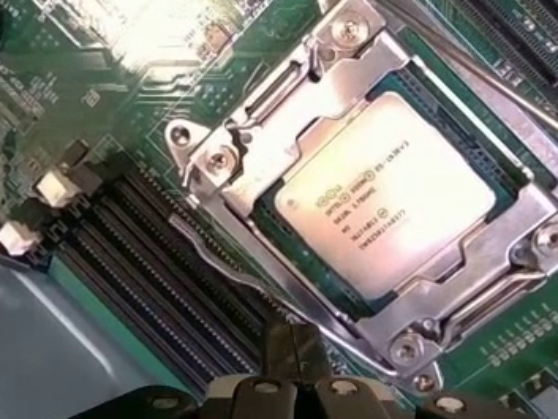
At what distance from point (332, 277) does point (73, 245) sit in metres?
0.075

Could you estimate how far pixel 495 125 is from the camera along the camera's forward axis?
0.151 metres

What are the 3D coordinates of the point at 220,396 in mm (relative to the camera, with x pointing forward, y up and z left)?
(120, -35, 11)

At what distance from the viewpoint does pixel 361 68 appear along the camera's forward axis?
0.480 ft

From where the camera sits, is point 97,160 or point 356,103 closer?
point 356,103

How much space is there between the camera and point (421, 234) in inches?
6.14

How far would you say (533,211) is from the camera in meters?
0.150

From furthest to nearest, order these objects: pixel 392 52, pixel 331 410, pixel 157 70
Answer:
pixel 157 70 > pixel 392 52 > pixel 331 410

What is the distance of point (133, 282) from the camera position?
7.07 inches

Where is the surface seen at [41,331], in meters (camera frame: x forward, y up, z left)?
(0.175, -0.035, 0.068)

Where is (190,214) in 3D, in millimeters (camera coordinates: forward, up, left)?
(173, -1, 25)

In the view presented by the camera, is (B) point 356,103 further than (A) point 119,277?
No

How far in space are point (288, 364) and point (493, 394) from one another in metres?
0.070

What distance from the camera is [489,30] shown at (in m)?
0.143

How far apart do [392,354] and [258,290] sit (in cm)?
4.0

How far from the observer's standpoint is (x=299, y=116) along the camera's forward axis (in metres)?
0.153

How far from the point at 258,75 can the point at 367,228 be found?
4.8 centimetres

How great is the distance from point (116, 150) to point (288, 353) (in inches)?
3.00

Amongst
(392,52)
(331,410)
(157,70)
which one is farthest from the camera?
(157,70)

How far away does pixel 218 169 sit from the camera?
0.534 feet

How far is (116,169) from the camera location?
0.532ft

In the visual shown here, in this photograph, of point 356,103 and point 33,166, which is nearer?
point 356,103

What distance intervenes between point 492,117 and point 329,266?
0.179 ft
